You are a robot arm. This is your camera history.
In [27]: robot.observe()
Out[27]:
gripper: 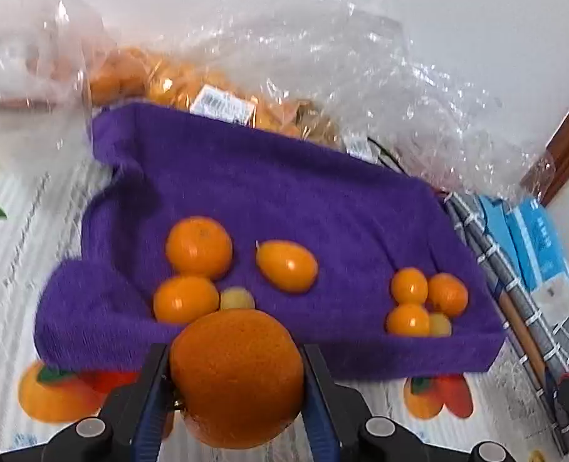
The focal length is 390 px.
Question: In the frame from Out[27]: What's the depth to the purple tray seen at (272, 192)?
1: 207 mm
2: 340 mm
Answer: 2

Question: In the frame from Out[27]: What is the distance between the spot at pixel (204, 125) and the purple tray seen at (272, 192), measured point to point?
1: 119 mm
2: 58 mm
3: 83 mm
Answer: 3

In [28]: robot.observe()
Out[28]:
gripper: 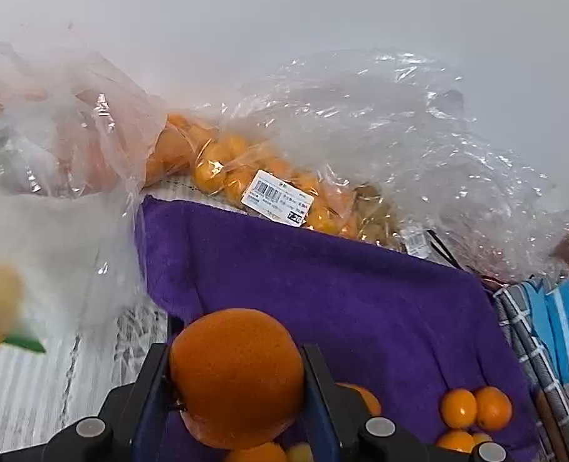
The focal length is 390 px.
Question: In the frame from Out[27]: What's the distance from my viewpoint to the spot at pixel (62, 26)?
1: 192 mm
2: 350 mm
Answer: 1

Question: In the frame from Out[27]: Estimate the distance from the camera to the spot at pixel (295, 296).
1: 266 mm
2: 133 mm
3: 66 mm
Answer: 1

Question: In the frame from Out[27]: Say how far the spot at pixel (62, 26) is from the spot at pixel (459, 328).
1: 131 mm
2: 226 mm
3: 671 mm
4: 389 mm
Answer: 4

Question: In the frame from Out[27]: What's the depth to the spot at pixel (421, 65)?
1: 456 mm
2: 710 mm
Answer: 1

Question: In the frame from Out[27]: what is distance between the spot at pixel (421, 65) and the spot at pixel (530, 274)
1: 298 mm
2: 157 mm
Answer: 1

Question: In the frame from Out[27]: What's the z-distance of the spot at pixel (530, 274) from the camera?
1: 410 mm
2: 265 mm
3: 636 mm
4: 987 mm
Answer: 1

